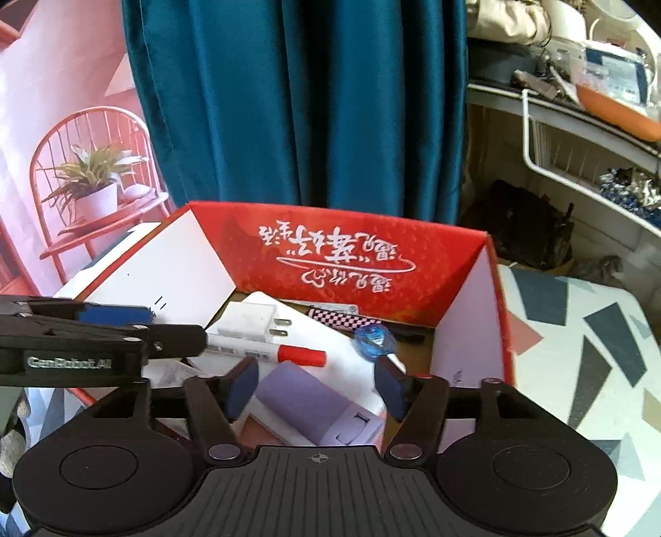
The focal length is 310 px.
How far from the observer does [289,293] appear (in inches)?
13.00

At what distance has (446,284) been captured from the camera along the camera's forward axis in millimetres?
258

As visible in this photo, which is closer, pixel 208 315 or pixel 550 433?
pixel 550 433

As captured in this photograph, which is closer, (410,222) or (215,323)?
(410,222)

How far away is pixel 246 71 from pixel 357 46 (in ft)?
0.465

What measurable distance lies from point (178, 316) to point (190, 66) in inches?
13.26

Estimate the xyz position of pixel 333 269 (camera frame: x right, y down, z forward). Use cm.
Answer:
(1.6, -1.8, 29.2)

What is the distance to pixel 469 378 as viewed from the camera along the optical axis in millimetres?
168

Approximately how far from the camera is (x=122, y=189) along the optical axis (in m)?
0.741

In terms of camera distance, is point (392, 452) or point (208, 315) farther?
point (208, 315)

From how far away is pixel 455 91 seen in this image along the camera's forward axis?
33.2cm

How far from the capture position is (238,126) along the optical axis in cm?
37.5

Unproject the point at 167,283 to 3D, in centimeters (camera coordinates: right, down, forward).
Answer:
(-14.5, -0.5, 27.6)

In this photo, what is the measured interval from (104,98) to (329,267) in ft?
2.697

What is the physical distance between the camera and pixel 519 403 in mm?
69

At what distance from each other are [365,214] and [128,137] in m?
0.805

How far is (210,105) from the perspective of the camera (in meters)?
0.346

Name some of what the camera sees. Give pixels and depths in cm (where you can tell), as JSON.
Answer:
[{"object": "red box", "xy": [351, 264], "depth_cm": 28.1}, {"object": "teal curtain", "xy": [298, 103], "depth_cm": 37.2}, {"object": "cluttered shelf", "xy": [578, 120]}]
